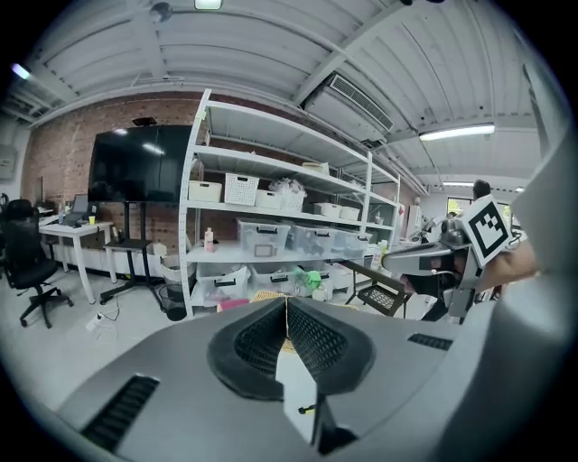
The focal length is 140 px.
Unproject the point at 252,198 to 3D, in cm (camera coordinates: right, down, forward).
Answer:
(-26.5, -27.8, 101.6)

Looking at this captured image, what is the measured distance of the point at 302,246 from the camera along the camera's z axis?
136.9cm

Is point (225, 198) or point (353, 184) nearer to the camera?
point (225, 198)

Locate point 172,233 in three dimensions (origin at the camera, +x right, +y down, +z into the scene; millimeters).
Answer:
(-1378, -7, 1370)

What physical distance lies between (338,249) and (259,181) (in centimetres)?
126.4

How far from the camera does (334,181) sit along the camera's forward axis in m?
1.352

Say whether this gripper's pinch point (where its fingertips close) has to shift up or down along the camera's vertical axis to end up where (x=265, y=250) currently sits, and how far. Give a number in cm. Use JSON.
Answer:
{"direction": "down", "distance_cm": 9.0}

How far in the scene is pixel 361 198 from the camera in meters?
1.769

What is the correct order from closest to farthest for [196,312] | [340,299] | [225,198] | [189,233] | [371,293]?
1. [225,198]
2. [196,312]
3. [371,293]
4. [189,233]
5. [340,299]

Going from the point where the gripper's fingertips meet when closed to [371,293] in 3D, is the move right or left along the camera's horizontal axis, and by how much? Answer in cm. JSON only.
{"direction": "right", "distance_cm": 89.8}

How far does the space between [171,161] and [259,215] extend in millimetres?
1127

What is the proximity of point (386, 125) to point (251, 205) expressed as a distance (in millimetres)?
2439

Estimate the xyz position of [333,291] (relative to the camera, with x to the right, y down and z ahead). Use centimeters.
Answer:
(67.7, 84.0, 181.5)

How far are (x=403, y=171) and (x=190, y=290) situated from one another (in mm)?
4903

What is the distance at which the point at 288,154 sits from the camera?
69.25 inches

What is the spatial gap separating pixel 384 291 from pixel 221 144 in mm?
2552

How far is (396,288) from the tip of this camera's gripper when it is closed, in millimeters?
1080

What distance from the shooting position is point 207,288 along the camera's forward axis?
972mm

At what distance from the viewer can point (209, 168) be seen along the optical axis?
52.45 inches

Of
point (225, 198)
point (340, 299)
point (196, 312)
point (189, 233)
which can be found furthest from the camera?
point (340, 299)

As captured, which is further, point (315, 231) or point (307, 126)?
point (307, 126)

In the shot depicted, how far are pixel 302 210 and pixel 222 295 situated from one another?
1.106 metres

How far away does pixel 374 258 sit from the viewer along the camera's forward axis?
1.045 metres

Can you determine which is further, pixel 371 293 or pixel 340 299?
pixel 340 299

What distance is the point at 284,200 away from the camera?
49.16 inches

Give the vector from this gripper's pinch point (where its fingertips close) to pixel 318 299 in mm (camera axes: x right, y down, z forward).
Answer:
(295, 574, 1101)

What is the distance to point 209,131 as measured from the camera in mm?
1233
